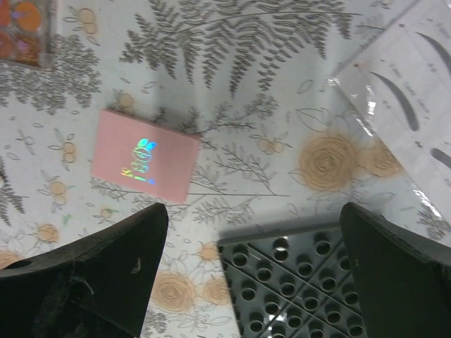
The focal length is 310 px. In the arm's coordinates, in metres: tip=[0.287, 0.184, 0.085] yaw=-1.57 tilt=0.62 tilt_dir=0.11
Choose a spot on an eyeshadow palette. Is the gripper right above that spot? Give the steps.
Eyeshadow palette: pixel (2, 27)
Spot straight below the gripper: (263, 169)
Error right in the picture: about -0.175 m
Error up in the picture: about 0.099 m
Picture right, in the arm's axes = (cos(yaw), sin(yaw)) = (cos(-1.57), sin(-1.57)) = (0.001, -1.000)
Picture up, in the arm's axes = (-sin(yaw), cos(yaw)) = (1.000, 0.001)
Move = error right * picture right + error up * picture up = -0.175 * (0.001, -1.000) + 0.099 * (1.000, 0.001) = (0.099, 0.175) m
Target = tip + move = (0.287, 0.184) + (0.099, 0.175) = (0.386, 0.359) m
Length of the move = sqrt(0.099^2 + 0.175^2) = 0.201 m
Lined up (within 0.02 m)? 0.201 >= 0.02, so no
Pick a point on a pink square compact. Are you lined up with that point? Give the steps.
Pink square compact: pixel (145, 154)
Spot straight below the gripper: (263, 169)
Error right in the picture: about -0.083 m
Error up in the picture: about 0.013 m
Picture right, in the arm's axes = (cos(yaw), sin(yaw)) = (cos(-1.57), sin(-1.57)) = (0.001, -1.000)
Picture up, in the arm's axes = (-sin(yaw), cos(yaw)) = (1.000, 0.001)
Move = error right * picture right + error up * picture up = -0.083 * (0.001, -1.000) + 0.013 * (1.000, 0.001) = (0.013, 0.083) m
Target = tip + move = (0.287, 0.184) + (0.013, 0.083) = (0.300, 0.267) m
Length of the move = sqrt(0.013^2 + 0.083^2) = 0.084 m
Lined up (within 0.02 m)? 0.084 >= 0.02, so no
